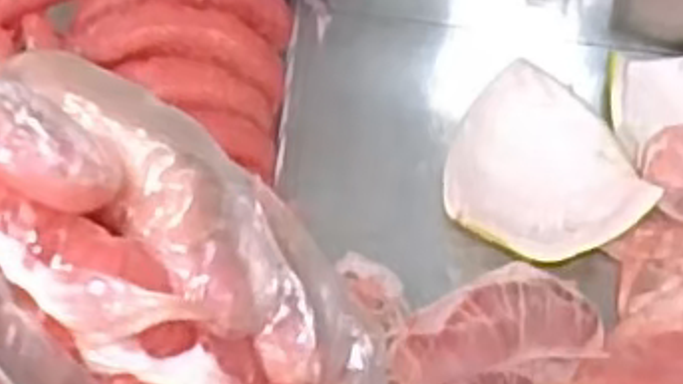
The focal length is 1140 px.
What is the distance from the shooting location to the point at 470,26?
2.049 feet

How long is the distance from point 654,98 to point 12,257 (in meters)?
0.49

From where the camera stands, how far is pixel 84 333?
161mm

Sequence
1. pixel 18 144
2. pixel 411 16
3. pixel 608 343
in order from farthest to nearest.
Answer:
1. pixel 411 16
2. pixel 608 343
3. pixel 18 144

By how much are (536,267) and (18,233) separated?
1.407 feet

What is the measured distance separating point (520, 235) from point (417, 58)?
4.93 inches

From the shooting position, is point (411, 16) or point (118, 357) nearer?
point (118, 357)

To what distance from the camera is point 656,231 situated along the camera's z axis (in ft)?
1.87

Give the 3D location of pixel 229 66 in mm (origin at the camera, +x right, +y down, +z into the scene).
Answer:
(-55, -63, 581)

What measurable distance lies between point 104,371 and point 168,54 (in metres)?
0.43

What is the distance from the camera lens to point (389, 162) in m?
0.63

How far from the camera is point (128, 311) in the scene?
0.520ft

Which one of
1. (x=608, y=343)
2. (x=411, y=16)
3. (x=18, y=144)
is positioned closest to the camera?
(x=18, y=144)

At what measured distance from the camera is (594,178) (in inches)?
22.95

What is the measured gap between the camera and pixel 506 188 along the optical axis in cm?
58.7

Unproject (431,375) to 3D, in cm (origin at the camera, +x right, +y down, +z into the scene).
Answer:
(4.2, 8.6, 53.8)

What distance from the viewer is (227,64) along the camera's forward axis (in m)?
0.58

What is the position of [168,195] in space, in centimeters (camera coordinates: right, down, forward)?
(-2.5, 0.1, 17.1)

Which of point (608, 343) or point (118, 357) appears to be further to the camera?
point (608, 343)

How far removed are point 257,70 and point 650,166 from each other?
0.21 metres

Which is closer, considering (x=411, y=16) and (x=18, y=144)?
(x=18, y=144)

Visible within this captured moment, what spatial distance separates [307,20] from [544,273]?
205 mm

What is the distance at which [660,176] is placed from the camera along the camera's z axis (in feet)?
1.90
